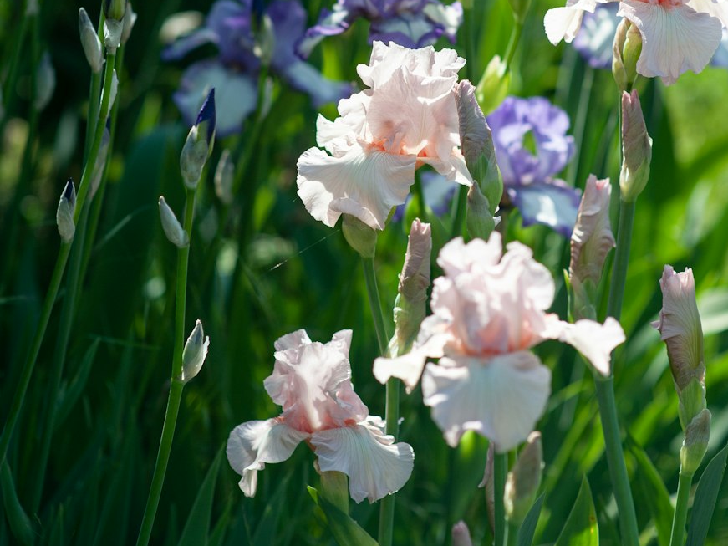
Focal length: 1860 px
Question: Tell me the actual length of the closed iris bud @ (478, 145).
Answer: Approximately 3.2 inches.

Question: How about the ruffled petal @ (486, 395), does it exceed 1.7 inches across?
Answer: yes

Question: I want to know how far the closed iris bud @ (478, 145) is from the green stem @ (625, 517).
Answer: Looks like 8.7 inches.

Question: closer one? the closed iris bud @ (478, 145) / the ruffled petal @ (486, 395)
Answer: The ruffled petal, I think.

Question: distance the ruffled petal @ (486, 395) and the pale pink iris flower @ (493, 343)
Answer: They're about 1.1 inches apart.

